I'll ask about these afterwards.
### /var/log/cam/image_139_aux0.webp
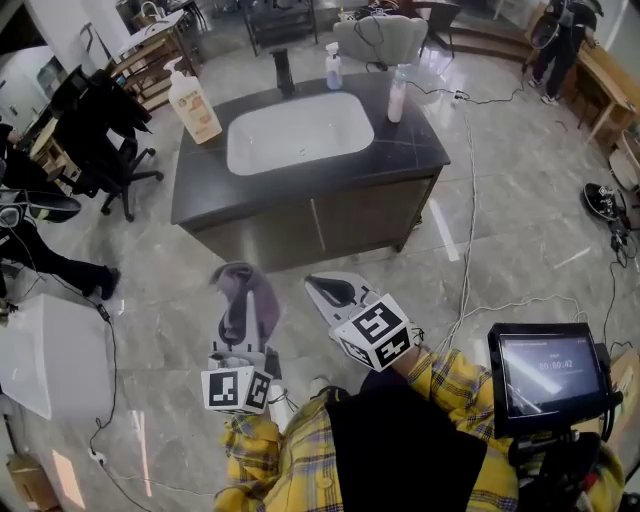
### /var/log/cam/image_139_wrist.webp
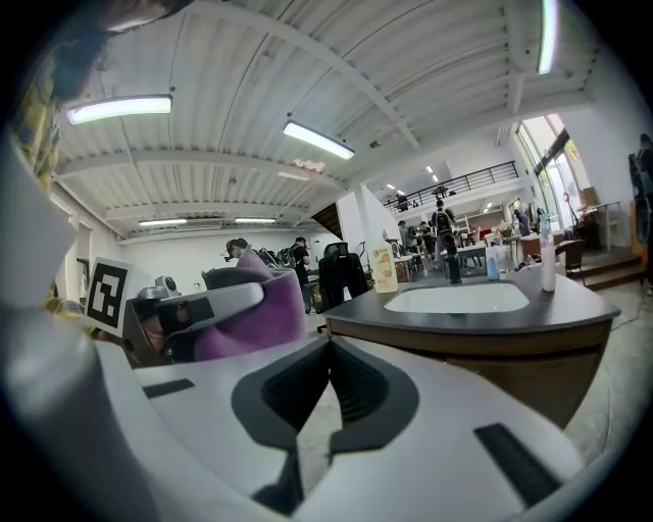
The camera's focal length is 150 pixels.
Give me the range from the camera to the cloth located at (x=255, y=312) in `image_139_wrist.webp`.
0.16 m
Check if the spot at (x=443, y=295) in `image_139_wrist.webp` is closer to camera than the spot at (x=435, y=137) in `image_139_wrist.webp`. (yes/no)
Yes
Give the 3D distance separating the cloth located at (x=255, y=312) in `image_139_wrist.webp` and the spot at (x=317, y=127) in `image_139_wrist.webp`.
2.70 m
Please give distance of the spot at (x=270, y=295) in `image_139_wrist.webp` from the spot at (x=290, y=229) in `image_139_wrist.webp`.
5.38 m
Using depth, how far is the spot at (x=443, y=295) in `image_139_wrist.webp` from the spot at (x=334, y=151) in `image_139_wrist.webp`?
2.42 m
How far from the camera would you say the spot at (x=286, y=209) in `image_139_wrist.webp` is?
4.45 m
